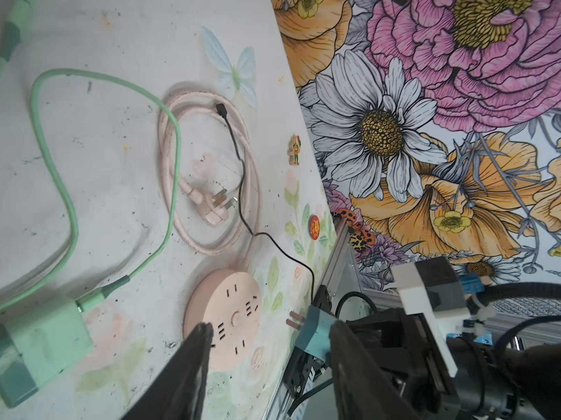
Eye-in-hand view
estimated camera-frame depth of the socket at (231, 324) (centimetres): 27.2
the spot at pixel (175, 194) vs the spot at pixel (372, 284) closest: spot at pixel (175, 194)
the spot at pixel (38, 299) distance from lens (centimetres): 16.0
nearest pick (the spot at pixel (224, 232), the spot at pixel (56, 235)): spot at pixel (56, 235)
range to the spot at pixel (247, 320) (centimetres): 29.5
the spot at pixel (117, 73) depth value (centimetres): 20.1
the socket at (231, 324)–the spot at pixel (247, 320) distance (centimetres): 2.8
